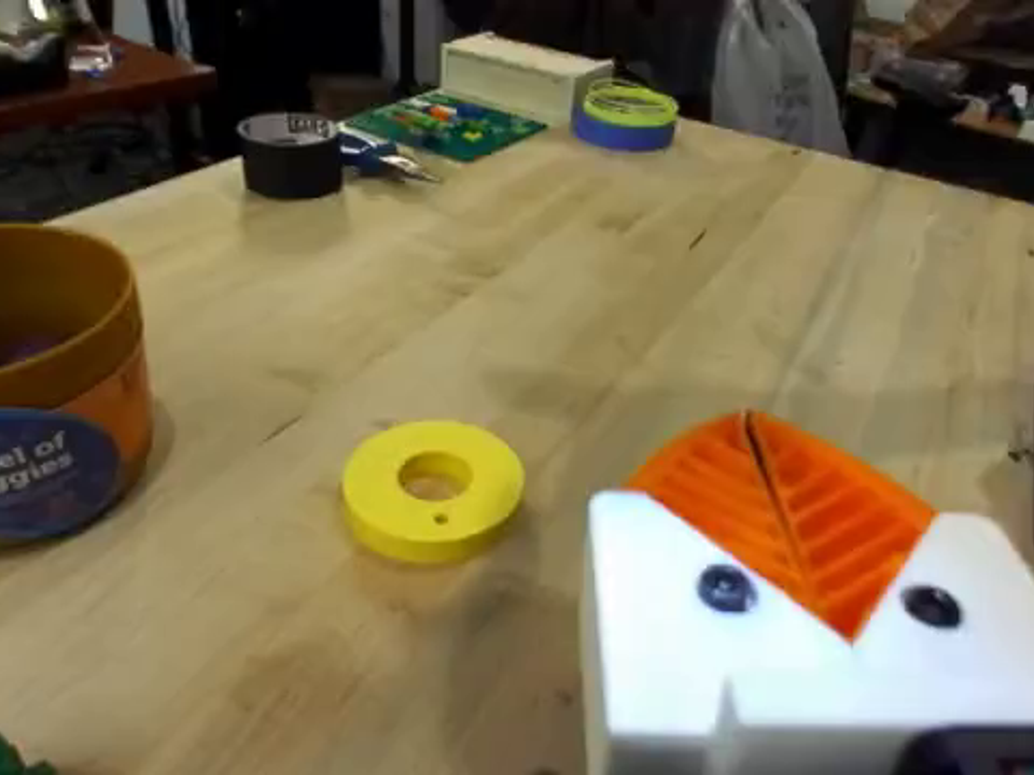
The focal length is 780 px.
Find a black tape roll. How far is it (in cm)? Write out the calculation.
Location: (291, 158)
Opposite edges: (244, 157), (339, 157)
Span in pixels = 339 - 244 = 95 px
Physical span ~ 7.7 cm
Distance from the camera = focal length * physical span / span in pixels = 780 * 7.7 / 95 = 63.2 cm
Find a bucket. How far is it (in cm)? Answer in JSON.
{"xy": [1, 388], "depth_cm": 29.4}
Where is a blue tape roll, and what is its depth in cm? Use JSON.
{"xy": [623, 136], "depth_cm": 85.7}
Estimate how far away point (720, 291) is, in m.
0.61
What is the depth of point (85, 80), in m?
1.21
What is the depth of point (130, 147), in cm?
314.8
